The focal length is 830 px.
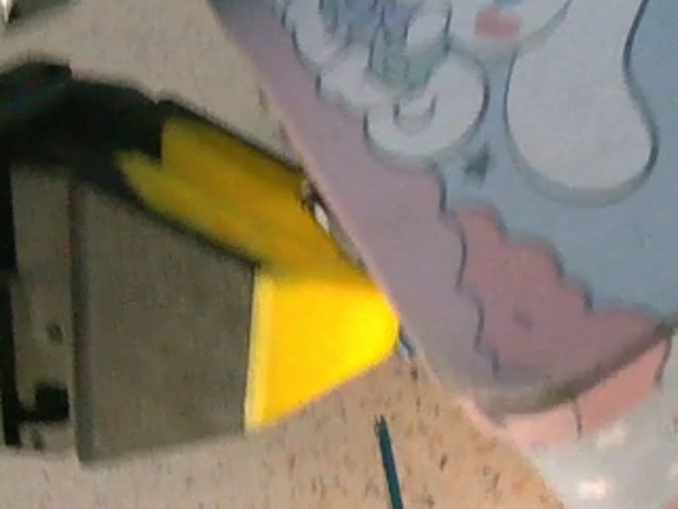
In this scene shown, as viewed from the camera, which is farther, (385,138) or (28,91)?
(28,91)

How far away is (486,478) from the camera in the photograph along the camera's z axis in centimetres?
21.9

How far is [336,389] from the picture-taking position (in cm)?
26.3

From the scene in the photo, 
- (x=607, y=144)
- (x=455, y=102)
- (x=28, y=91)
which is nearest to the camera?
(x=607, y=144)

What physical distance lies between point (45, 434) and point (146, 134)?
0.068 m

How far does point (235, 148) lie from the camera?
8.00 inches

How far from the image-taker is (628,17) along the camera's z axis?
142mm

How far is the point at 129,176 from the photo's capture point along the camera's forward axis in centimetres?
15.9

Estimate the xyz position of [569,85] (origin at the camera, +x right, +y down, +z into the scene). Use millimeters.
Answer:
(39, -29, 142)

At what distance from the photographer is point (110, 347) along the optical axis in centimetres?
15.9

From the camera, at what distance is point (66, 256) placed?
0.154 meters

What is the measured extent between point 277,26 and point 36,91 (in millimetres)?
52

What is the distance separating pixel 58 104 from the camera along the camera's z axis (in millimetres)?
183

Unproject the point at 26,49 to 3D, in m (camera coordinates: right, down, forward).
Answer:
(-0.175, -0.114, 0.499)

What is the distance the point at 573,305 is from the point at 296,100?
0.076m

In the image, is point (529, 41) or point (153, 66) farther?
point (153, 66)

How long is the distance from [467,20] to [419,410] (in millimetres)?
121
